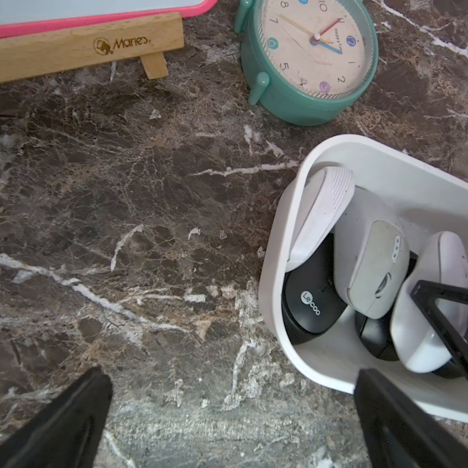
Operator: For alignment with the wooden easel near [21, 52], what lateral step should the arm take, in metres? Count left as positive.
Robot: +0.125
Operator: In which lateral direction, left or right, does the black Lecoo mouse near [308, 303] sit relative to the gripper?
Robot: right
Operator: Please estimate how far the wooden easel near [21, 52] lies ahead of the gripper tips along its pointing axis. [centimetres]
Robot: 12.2
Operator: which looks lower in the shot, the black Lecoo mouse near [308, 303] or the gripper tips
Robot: The gripper tips
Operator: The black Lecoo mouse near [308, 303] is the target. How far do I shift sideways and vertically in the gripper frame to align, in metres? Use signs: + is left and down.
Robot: -0.058, +0.048
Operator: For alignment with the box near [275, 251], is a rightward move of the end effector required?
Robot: Yep
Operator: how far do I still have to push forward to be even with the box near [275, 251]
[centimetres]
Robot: 9.4
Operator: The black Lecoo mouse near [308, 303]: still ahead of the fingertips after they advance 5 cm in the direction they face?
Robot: Yep
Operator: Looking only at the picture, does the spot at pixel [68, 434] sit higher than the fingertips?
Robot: Nope
